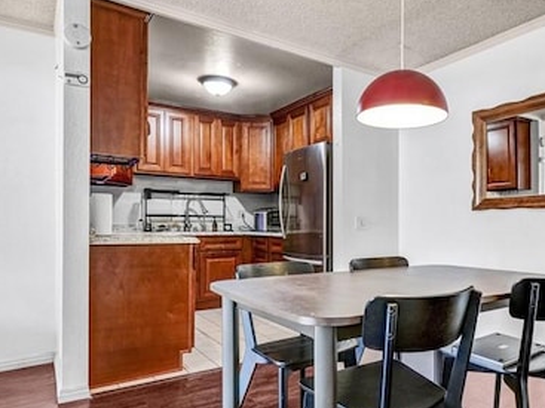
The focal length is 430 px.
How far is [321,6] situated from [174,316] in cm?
229

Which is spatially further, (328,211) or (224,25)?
(328,211)

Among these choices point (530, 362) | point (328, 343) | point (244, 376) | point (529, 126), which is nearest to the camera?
point (328, 343)

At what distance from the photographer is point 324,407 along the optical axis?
1191mm

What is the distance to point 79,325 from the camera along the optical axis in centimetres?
269

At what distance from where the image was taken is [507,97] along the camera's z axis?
3061 mm

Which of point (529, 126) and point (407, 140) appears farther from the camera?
point (407, 140)

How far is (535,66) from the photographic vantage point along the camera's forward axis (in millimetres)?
2872

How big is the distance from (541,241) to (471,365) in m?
1.59

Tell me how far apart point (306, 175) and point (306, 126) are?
84 cm

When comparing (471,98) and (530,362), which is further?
(471,98)

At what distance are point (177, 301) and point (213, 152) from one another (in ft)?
9.35

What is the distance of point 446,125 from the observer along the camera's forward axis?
3562mm

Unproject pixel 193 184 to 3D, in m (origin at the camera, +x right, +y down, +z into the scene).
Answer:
(-0.96, -0.23, 5.88)

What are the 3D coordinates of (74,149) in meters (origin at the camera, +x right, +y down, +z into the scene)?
(-1.09, -0.30, 2.73)

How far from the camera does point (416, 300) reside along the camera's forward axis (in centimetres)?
117

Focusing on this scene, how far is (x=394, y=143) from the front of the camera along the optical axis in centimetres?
406

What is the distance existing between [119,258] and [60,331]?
0.51 metres

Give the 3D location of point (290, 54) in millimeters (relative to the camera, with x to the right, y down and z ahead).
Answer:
(180, -1250, 3758)

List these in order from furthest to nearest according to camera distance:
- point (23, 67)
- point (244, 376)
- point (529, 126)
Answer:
point (23, 67)
point (529, 126)
point (244, 376)

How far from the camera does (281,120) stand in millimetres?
5437

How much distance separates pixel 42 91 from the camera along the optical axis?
346 centimetres

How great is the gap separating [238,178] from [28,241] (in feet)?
9.00
